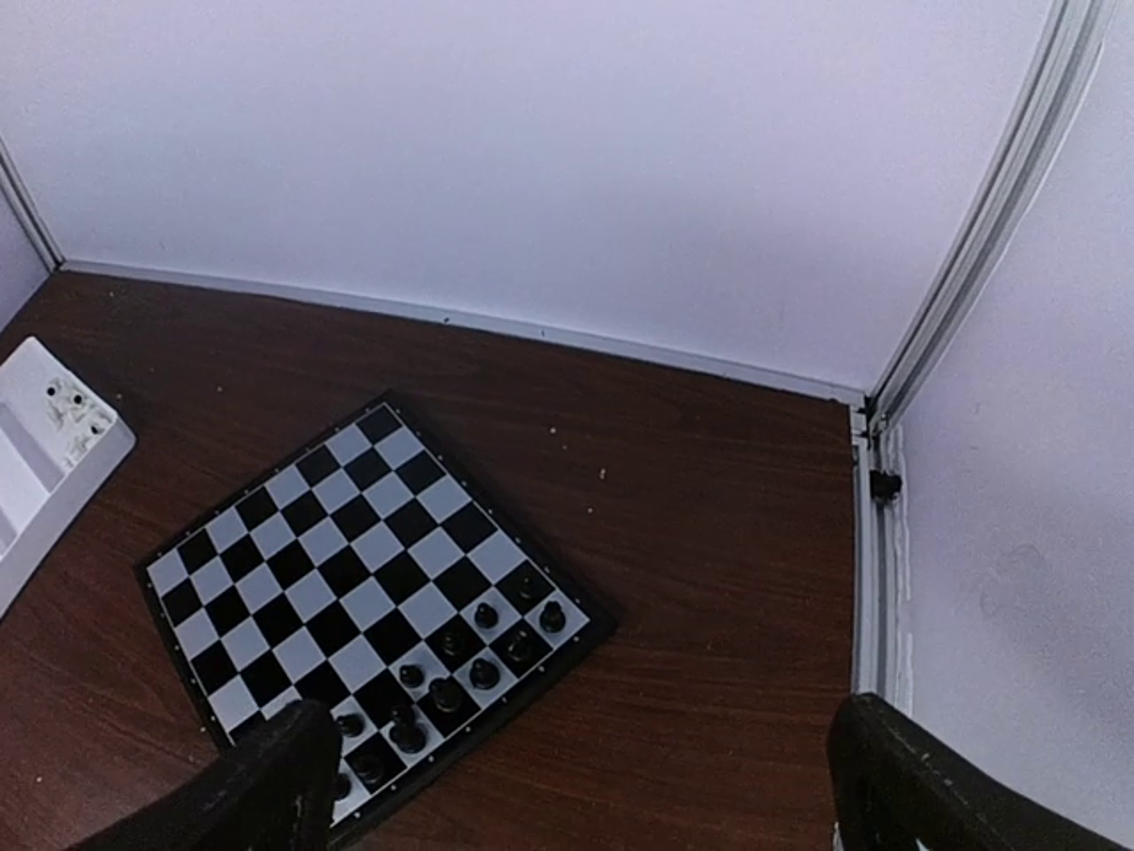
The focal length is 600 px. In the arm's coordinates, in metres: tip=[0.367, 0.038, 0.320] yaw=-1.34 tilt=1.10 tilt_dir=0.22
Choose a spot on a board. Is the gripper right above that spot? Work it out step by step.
Board: at (364, 584)
Going straight down, the gripper lands at: (571, 810)
Offset right in the image ~ -0.149 m
Offset up in the image ~ 0.148 m
Image right, in the arm's axes = (cos(yaw), sin(yaw)) = (cos(-1.34), sin(-1.34)) = (0.229, -0.973)
Image up, in the arm's axes = (-sin(yaw), cos(yaw)) = (0.973, 0.229)
Move = offset right * image right + offset up * image up = -0.149 * (0.229, -0.973) + 0.148 * (0.973, 0.229) = (0.110, 0.179) m
New position = tip + move = (0.367, 0.038) + (0.110, 0.179) = (0.477, 0.217) m
Distance to move = sqrt(0.110**2 + 0.179**2) = 0.210 m
Lined up (within 0.02 m)? 0.210 >= 0.02, so no
